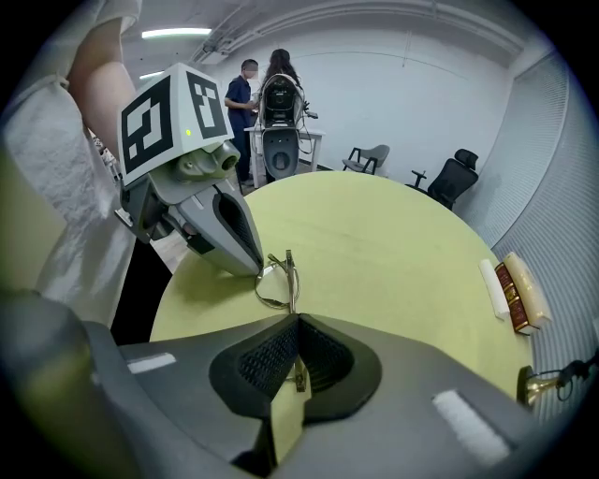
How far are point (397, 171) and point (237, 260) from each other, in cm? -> 251.3 cm.
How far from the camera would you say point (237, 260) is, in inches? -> 5.0 in.
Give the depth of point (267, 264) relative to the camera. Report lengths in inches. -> 7.2 in.
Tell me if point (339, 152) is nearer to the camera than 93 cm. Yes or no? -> No.
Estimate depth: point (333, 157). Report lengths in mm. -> 2361 mm.
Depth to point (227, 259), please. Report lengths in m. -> 0.122 m.
